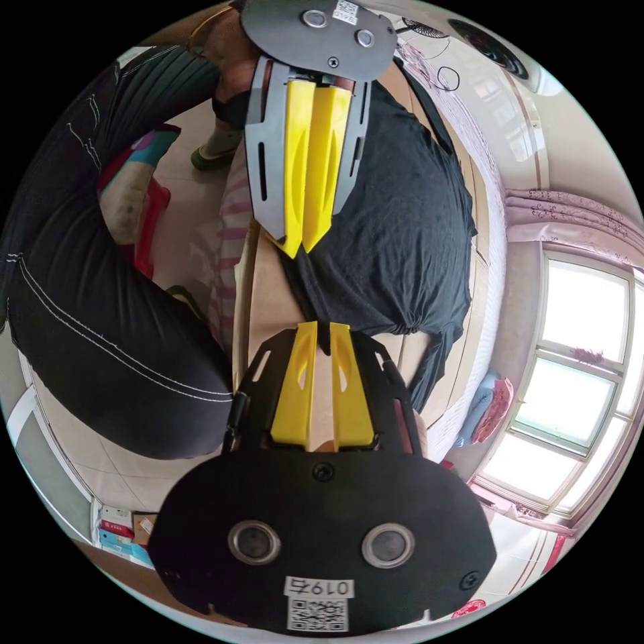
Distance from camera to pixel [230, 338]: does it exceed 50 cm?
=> No
